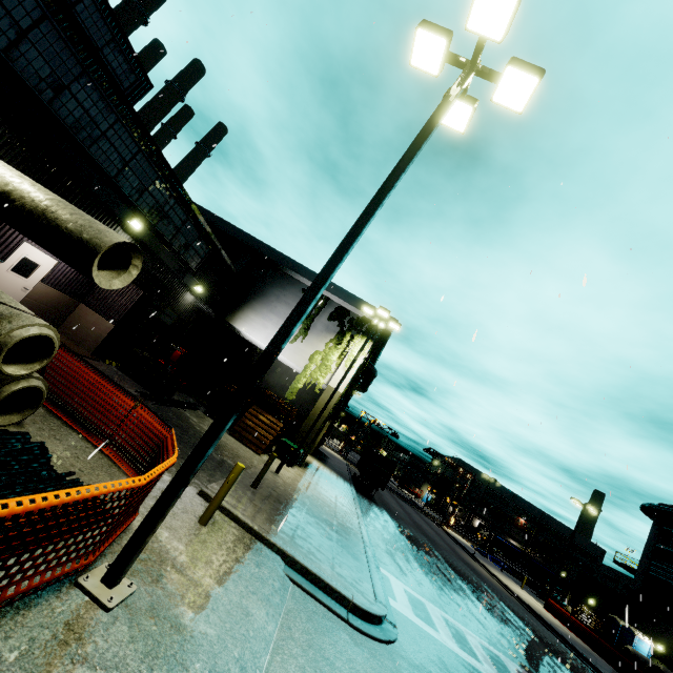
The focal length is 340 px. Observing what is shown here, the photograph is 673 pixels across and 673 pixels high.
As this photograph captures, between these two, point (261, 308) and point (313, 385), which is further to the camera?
point (313, 385)

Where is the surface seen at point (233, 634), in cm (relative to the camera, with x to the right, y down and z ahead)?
(-141, 409, 461)

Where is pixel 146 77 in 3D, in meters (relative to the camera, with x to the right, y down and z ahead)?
(-7.54, -10.29, 13.36)

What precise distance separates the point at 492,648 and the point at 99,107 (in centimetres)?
2126

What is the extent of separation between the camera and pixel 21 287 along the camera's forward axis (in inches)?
492

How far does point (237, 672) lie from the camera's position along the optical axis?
13.5 feet

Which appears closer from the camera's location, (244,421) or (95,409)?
(95,409)

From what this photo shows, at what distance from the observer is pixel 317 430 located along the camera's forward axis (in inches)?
782

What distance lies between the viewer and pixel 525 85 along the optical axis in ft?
19.7

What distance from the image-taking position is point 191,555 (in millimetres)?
5680

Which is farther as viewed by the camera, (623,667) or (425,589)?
(623,667)

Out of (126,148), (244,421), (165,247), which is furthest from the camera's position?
(244,421)

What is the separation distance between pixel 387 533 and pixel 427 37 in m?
21.0

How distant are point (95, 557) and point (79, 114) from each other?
1138 centimetres

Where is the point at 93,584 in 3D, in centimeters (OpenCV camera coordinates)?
(-282, 287, 390)

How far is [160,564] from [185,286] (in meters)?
14.9

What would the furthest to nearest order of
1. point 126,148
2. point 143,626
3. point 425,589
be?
1. point 425,589
2. point 126,148
3. point 143,626

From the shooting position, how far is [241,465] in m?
7.16

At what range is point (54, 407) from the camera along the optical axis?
742 cm

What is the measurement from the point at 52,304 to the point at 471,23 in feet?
54.7

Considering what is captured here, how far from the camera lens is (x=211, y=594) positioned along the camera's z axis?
509 cm

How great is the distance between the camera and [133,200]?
40.8 feet

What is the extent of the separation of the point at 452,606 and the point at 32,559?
1520 centimetres
